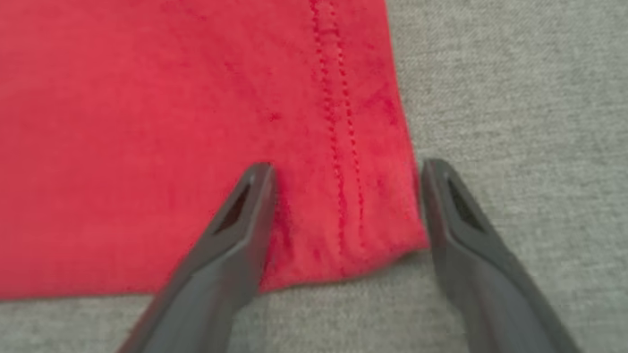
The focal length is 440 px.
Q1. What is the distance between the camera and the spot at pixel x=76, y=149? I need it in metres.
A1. 0.108 m

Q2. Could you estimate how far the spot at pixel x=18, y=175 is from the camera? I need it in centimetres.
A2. 10.7 cm

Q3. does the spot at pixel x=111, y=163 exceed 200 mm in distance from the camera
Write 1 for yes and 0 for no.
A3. 0

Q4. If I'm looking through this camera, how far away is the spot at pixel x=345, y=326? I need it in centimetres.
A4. 8.6 cm

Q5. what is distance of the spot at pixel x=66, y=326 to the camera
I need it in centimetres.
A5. 9.4 cm

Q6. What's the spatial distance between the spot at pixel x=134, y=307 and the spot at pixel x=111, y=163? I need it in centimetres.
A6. 3.4 cm

